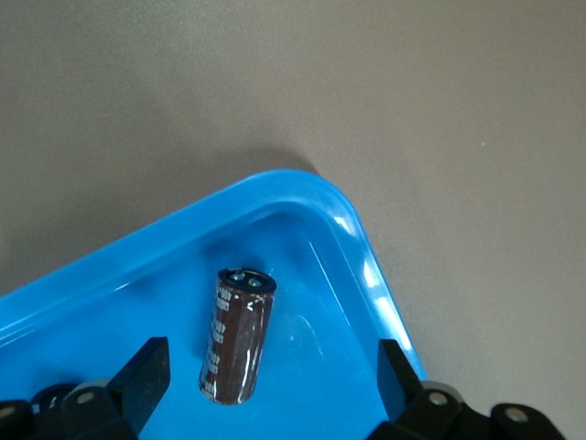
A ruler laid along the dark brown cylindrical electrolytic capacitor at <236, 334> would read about 0.066 metres.
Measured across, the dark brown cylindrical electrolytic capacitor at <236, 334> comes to 0.026 metres.
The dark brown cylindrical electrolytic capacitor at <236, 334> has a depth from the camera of 0.159 metres.
